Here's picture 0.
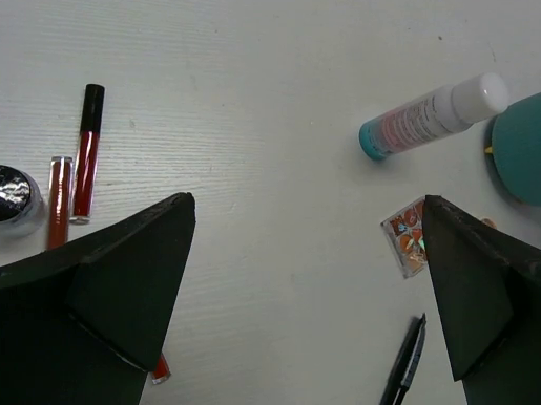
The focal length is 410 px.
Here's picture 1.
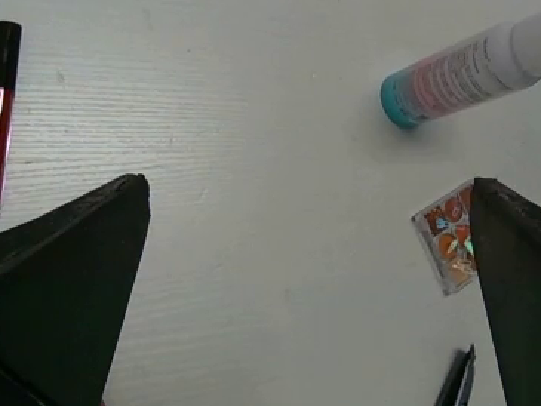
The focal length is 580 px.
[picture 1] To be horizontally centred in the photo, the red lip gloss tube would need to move right.
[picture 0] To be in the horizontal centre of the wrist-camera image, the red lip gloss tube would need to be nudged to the right.
